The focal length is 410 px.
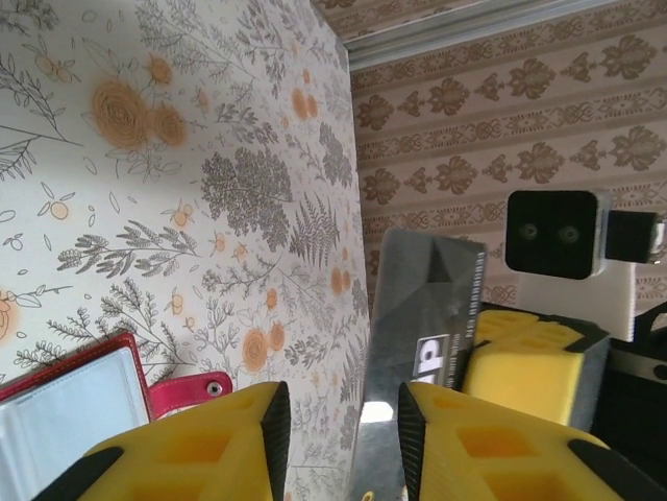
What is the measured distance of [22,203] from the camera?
198 millimetres

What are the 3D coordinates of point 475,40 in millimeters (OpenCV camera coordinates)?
(241, -366, 700)

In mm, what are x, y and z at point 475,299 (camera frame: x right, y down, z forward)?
(41, 14, 121)

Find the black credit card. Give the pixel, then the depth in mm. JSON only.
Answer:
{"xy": [418, 333], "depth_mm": 114}

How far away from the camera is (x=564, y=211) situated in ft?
0.604

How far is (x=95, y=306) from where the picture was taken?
0.751 ft

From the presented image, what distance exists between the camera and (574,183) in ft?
2.078

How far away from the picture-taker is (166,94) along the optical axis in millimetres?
295

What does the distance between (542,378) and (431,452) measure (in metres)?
0.078

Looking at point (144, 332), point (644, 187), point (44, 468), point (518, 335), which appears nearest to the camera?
point (518, 335)

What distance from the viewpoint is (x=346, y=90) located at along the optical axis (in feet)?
2.246

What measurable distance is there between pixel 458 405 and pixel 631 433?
127mm

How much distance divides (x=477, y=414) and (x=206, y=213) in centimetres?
29.1

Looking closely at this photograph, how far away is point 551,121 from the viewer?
64.9 centimetres

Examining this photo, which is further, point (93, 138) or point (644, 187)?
point (644, 187)

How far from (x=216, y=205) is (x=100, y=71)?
125 millimetres

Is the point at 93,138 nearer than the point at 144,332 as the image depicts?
Yes

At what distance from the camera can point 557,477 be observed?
56 millimetres
